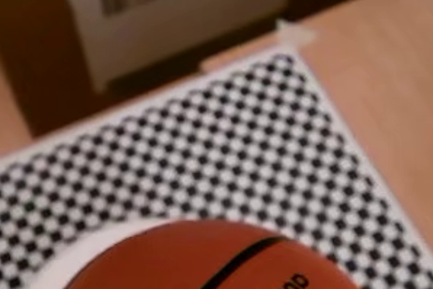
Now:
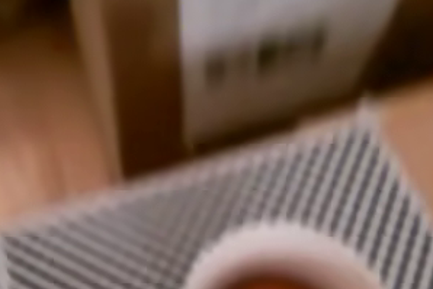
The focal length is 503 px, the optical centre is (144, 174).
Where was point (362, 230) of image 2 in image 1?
[288, 180]
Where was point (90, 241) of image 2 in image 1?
out of view
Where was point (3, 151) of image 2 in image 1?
out of view
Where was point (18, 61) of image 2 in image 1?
out of view
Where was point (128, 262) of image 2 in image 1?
out of view
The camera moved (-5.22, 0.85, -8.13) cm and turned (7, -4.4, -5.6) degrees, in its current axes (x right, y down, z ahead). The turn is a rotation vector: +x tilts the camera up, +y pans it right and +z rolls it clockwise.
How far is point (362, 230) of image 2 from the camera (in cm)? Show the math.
In image 1: (288, 180)
Lens distortion: small
Corrected for the turn = (288, 180) rotated by (-7, 4.4, 5.6) degrees = (328, 259)
Disparity in x = 328 − 362 = -34 px
Pixels from centre = 328 − 144 = 184 px
Depth = (focal length × move right − pixels from centre × move ahead) ÷ disparity = (503 × (-5.22) − 184 × (-8.13)) ÷ (-34) = (-2625.66 − (-1495.92)) ÷ (-34) = -1129.74 ÷ (-34) = 33.2 cm
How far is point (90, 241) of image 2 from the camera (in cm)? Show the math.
In image 1: out of view, so can't triangulate
Estimated depth ≈ 32.7 cm
